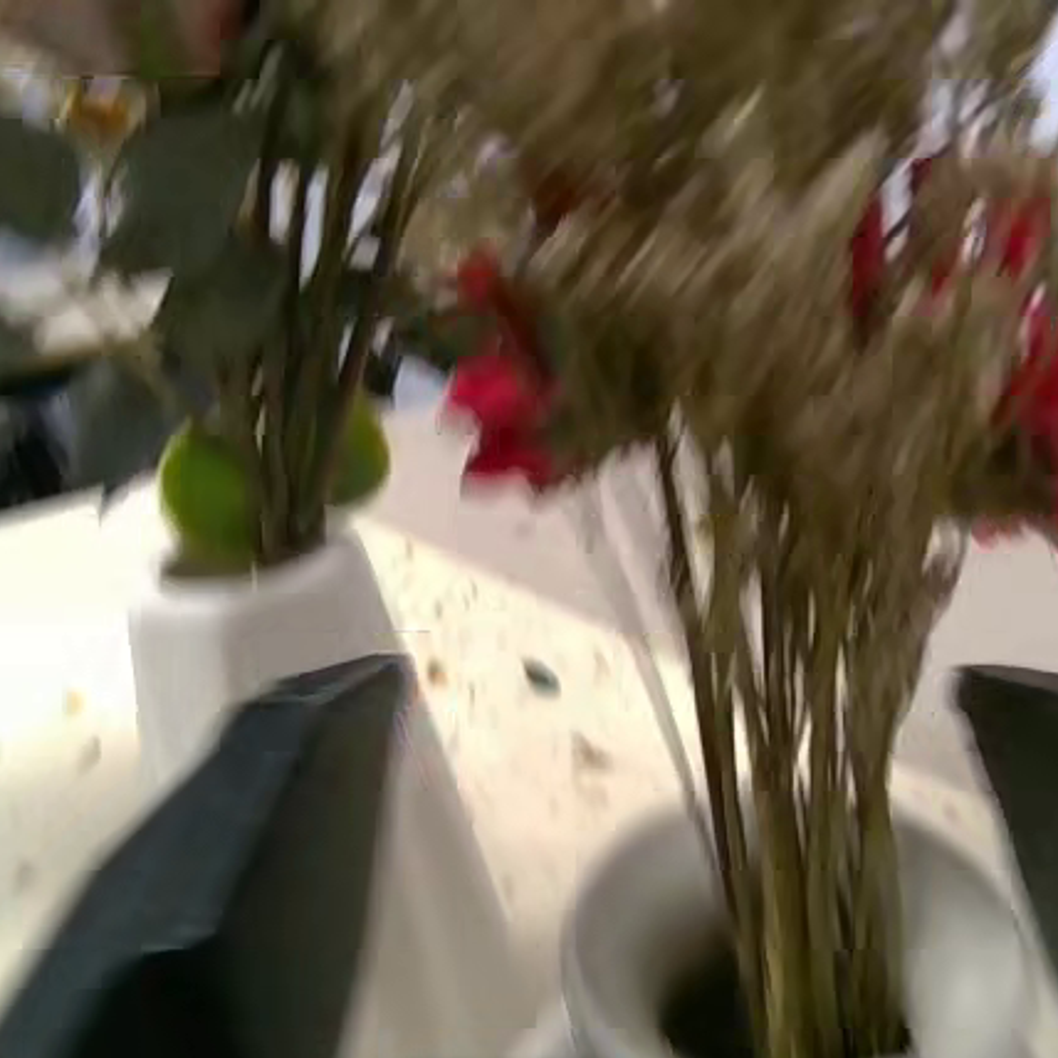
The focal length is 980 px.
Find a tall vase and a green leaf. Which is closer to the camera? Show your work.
Tall vase: pixel (443, 990), depth ≈ 20.0 cm
Green leaf: pixel (184, 171), depth ≈ 14.3 cm
Depths: 14.3 < 20.0
Closer: green leaf
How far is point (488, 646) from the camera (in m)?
0.438
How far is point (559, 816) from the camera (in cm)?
32.5
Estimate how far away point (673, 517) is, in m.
0.098
